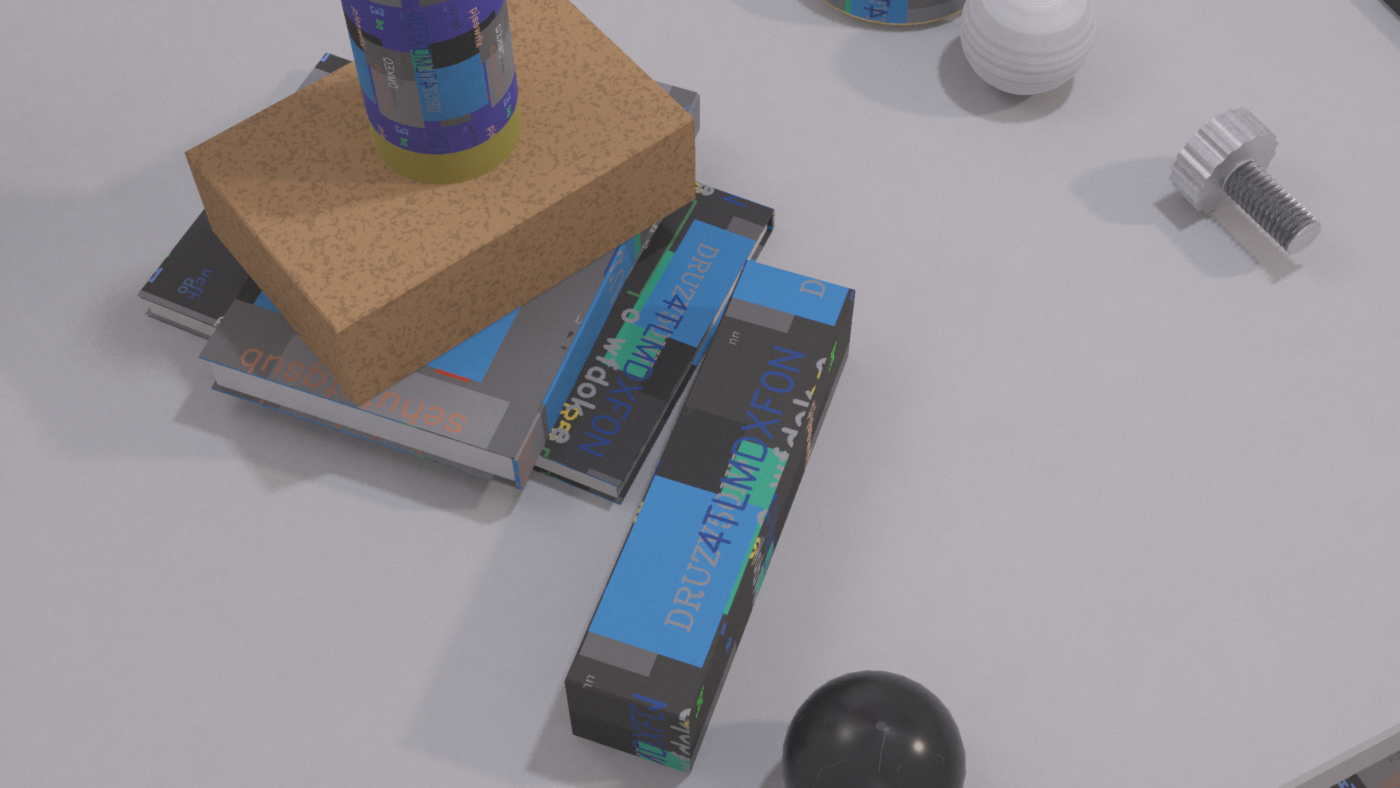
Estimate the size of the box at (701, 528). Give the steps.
Physical span ≈ 17.1 cm
Opposite edges: (619, 749), (798, 274)
Apparent span = √((798 - 619)² + (749 - 274)²) = 508 px
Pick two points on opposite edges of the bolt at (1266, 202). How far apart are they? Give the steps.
Physical span ≈ 5.7 cm
Opposite edges: (1197, 133), (1308, 244)
Apparent span = √((1308 - 1197)² + (244 - 133)²) = 157 px
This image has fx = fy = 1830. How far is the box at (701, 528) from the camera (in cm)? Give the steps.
Distance from the camera = focal length × physical span / apparent span = 1830 × 17.1 / 508 = 61.6 cm
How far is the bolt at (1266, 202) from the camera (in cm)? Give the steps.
Distance from the camera = focal length × physical span / apparent span = 1830 × 5.7 / 157 = 66.4 cm
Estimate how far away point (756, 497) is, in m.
0.57
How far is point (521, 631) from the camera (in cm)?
59.5
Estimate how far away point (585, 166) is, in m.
0.60
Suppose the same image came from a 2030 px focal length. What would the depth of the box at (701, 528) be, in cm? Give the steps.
Distance from the camera = focal length × physical span / apparent span = 2030 × 17.1 / 508 = 68.3 cm
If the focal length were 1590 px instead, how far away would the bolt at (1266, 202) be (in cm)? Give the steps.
Distance from the camera = focal length × physical span / apparent span = 1590 × 5.7 / 157 = 57.7 cm
